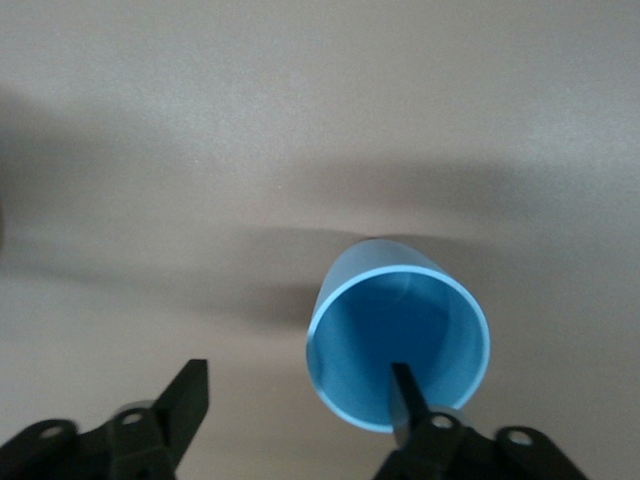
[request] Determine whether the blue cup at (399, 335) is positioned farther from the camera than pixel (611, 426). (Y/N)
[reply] N.
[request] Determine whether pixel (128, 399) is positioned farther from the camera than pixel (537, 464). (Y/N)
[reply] Y.
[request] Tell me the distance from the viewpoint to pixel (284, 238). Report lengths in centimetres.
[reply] 25.9 centimetres.
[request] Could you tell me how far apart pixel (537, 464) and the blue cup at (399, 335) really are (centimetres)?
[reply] 14.7 centimetres.
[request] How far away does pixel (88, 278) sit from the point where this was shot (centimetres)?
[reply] 27.0 centimetres.
